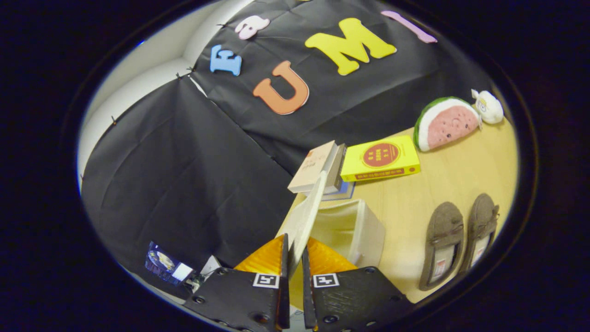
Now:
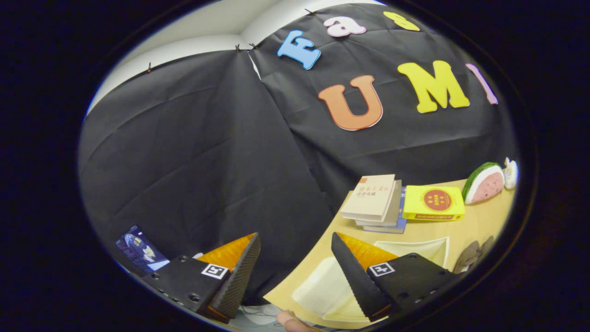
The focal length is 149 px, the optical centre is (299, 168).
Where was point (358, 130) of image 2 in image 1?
[295, 111]
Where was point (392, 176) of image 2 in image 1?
[331, 142]
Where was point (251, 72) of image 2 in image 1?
[196, 93]
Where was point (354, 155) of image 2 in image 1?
[302, 134]
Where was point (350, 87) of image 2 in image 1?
[274, 77]
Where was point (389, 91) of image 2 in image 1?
[307, 67]
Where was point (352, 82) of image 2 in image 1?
[274, 72]
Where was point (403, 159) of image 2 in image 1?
[347, 123]
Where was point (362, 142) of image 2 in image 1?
[304, 121]
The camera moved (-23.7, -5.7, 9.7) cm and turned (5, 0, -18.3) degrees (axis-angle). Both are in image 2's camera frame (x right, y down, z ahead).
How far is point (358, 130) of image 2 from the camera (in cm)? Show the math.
Match in image 1: (295, 111)
Lens distortion: too large to triangulate
Depth by eye ≈ 74.9 cm
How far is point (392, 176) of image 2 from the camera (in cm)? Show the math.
Match in image 1: (331, 142)
Lens distortion: too large to triangulate
Depth by eye ≈ 58.8 cm
